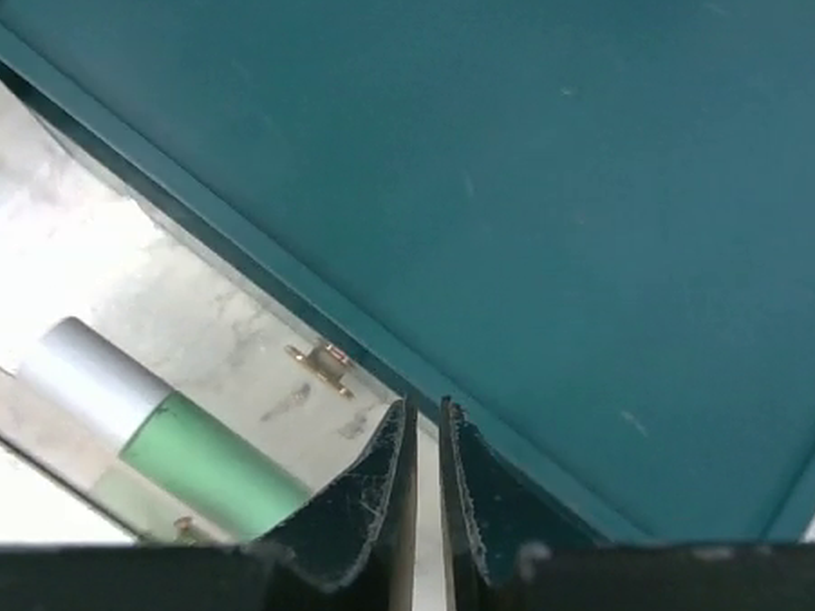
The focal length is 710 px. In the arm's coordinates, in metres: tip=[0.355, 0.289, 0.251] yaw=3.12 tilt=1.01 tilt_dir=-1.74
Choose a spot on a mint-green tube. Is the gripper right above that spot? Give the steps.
Mint-green tube: at (181, 449)
Spot straight below the gripper: (375, 415)
Gap right in the image ≈ -0.062 m
Gap up in the image ≈ -0.011 m
Image right, in the arm's axes = (cos(yaw), sin(yaw)) = (cos(3.12), sin(3.12)) = (-1.000, 0.022)
Image up, in the arm's axes = (-sin(yaw), cos(yaw)) = (-0.022, -1.000)
Move = gap right × image right + gap up × image up = -0.062 × (-1.000, 0.022) + (-0.011) × (-0.022, -1.000) = (0.062, 0.010) m
Target = tip + move = (0.355, 0.289) + (0.062, 0.010) = (0.417, 0.299) m
Length of the move = √(0.062² + 0.010²) = 0.063 m
Lined up (within 0.02 m)? 0.063 ≥ 0.02, so no
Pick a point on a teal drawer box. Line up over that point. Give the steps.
Teal drawer box: at (588, 156)
Spot straight below the gripper: (375, 415)
Gap right in the image ≈ 0.072 m
Gap up in the image ≈ 0.089 m
Image right, in the arm's axes = (cos(yaw), sin(yaw)) = (cos(3.12), sin(3.12)) = (-1.000, 0.022)
Image up, in the arm's axes = (-sin(yaw), cos(yaw)) = (-0.022, -1.000)
Move = gap right × image right + gap up × image up = 0.072 × (-1.000, 0.022) + 0.089 × (-0.022, -1.000) = (-0.074, -0.087) m
Target = tip + move = (0.355, 0.289) + (-0.074, -0.087) = (0.281, 0.202) m
Length of the move = √((-0.074)² + (-0.087)²) = 0.114 m
Lined up before the move (within 0.02 m)? 0.114 ≥ 0.02, so no
